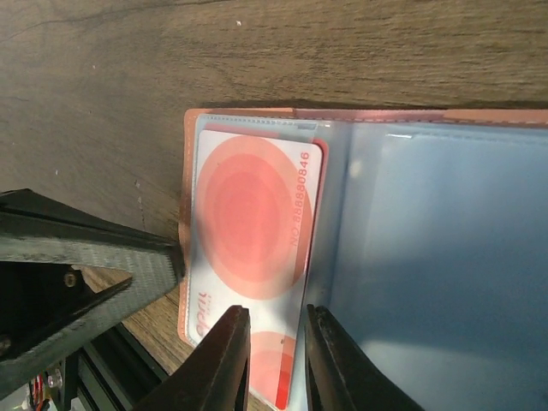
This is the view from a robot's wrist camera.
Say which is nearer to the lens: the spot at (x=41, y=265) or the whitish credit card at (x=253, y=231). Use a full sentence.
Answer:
Of the spot at (x=41, y=265) and the whitish credit card at (x=253, y=231), the shallower in depth is the whitish credit card at (x=253, y=231).
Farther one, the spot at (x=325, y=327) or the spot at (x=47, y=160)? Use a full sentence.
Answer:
Depth comparison of the spot at (x=325, y=327) and the spot at (x=47, y=160): the farther is the spot at (x=47, y=160).
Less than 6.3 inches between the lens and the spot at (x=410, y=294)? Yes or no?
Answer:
yes
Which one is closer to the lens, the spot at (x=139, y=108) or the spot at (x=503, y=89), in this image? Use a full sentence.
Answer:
Of the two, the spot at (x=139, y=108) and the spot at (x=503, y=89), the one nearest the camera is the spot at (x=503, y=89).
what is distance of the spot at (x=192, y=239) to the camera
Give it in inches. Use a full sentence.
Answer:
The depth of the spot at (x=192, y=239) is 5.1 inches.
